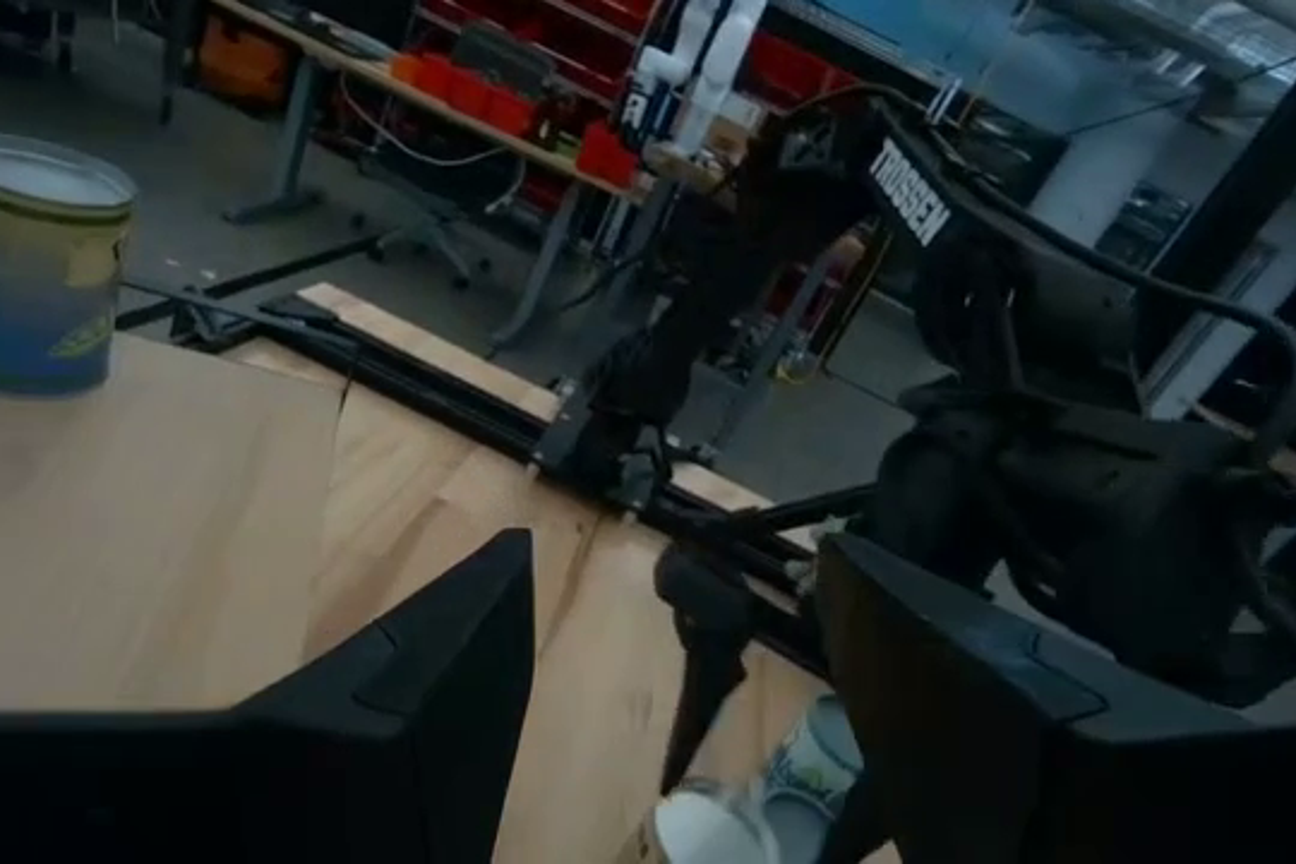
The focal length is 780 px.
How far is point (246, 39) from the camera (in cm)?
426.7
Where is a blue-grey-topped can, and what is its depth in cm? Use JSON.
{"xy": [42, 200], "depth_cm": 31.3}
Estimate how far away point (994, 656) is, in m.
0.07
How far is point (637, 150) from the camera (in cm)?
284.6
